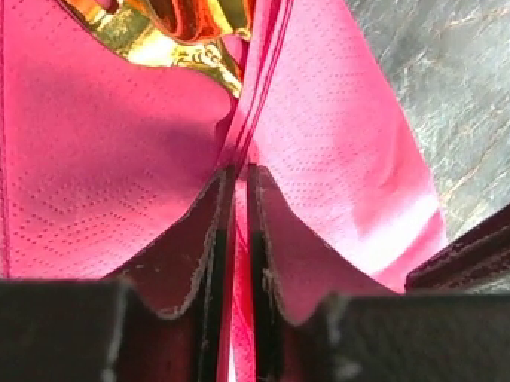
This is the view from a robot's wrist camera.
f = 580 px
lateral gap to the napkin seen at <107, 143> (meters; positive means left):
+0.028
